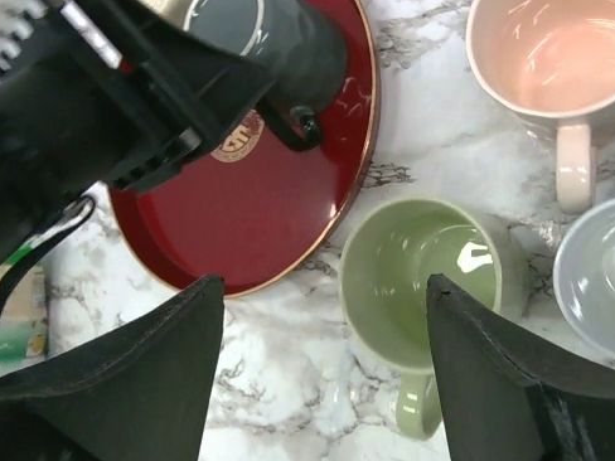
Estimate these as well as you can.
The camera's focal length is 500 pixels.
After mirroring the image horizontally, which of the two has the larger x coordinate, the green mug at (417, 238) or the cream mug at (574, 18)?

The green mug.

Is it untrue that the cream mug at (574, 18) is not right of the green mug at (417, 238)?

Yes.

